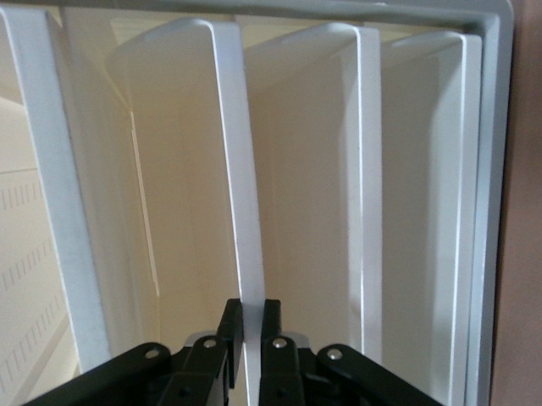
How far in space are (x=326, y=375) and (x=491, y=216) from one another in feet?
0.486

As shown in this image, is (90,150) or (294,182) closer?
(90,150)

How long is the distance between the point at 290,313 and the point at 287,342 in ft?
0.534

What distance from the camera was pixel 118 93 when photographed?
0.268 m

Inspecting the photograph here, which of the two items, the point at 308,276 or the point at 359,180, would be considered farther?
the point at 308,276

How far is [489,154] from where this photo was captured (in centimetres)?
18.6

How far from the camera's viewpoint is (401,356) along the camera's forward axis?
0.257m

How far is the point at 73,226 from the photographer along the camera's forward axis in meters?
0.119

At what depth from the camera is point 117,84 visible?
23.7 centimetres

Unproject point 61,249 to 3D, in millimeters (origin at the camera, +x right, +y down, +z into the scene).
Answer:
(-78, 16, 119)

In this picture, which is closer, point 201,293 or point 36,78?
point 36,78

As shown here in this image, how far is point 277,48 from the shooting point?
6.72 inches

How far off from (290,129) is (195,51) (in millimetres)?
105

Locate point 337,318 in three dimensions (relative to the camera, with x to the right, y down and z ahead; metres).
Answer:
(0.041, 0.072, 0.212)

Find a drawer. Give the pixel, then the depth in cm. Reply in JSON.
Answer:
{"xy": [241, 186], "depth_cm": 13.5}

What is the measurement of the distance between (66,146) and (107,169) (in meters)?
0.063

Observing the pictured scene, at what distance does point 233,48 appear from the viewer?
4.96 inches

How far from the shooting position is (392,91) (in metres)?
0.220
